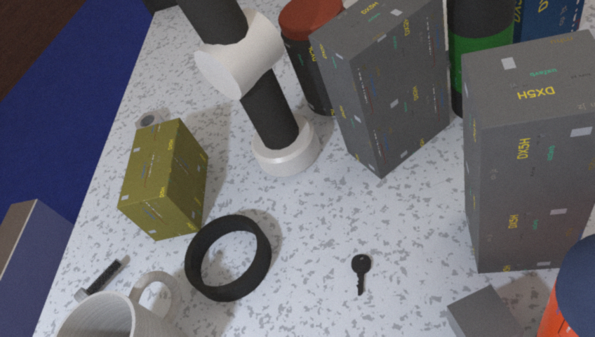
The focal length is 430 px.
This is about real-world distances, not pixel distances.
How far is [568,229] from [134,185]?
41.3 cm

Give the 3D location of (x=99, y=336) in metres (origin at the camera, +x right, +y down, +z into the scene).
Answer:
(-0.184, 0.156, 0.403)

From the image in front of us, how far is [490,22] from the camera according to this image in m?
0.388

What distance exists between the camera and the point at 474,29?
396 mm

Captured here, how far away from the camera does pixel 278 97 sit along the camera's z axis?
46.2 centimetres

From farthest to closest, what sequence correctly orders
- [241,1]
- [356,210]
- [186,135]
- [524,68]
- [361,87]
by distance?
1. [241,1]
2. [186,135]
3. [356,210]
4. [361,87]
5. [524,68]

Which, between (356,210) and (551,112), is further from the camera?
(356,210)

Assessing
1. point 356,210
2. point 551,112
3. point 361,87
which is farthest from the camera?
point 356,210

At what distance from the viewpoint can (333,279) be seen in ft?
1.400

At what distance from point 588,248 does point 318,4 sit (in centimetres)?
36.1

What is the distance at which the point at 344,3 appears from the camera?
0.668 meters

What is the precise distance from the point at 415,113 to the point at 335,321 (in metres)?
0.221

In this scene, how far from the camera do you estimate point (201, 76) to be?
0.711 meters

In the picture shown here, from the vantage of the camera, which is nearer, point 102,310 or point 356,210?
point 102,310

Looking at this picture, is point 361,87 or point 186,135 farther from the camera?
point 186,135

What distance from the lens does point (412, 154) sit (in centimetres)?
48.7

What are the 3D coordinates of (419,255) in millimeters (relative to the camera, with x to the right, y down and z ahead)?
(116, 84, 415)

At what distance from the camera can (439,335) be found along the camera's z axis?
367mm

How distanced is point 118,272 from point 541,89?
473mm

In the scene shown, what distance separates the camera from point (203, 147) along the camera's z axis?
1.980 feet

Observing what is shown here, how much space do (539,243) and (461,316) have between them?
3.32 inches

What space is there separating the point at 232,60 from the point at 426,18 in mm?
176

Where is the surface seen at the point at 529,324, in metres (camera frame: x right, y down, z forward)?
(0.188, 0.126, 0.352)
